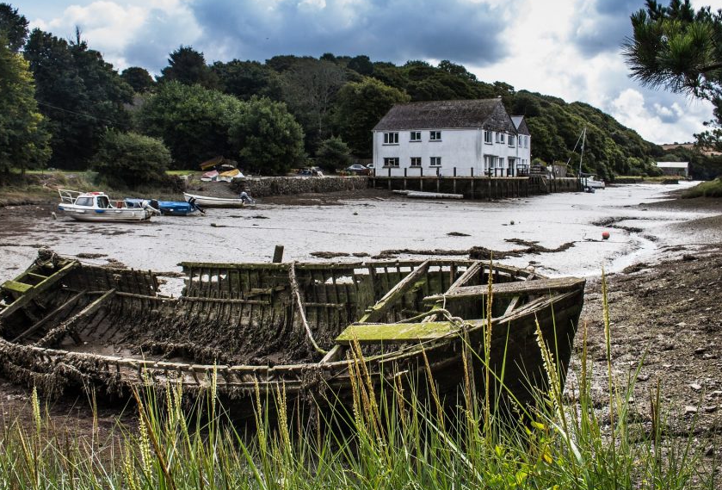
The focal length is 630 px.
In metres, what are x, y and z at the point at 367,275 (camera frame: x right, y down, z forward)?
(0.11, 0.46, 9.61)

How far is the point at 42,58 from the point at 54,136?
13.8 meters

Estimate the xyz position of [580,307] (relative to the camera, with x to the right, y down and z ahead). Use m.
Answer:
(2.36, 0.67, 6.77)

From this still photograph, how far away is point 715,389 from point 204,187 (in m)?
45.7

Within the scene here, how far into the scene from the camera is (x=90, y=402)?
23.3 ft

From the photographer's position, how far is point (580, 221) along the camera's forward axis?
33241mm

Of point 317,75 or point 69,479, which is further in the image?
point 317,75

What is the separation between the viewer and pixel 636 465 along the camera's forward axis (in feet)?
9.21

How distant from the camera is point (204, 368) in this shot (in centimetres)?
670

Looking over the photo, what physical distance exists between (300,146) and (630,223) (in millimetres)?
36225

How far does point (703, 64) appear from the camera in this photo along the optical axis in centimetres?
718

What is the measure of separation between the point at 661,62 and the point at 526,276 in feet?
10.0

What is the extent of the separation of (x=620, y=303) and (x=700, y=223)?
59.3 feet

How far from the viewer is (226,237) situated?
27247 mm

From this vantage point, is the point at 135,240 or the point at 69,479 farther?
the point at 135,240

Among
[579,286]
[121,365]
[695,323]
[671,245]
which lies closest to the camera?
[579,286]

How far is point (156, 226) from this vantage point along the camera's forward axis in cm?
3130

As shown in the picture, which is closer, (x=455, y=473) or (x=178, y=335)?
(x=455, y=473)

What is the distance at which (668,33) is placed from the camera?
7349 mm

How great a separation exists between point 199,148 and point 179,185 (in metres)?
14.6

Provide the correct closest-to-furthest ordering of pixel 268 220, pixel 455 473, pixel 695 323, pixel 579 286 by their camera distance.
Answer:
pixel 455 473
pixel 579 286
pixel 695 323
pixel 268 220

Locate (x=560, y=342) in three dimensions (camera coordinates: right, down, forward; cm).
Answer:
(207, 101, 652)

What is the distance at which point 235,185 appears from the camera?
50.6 meters
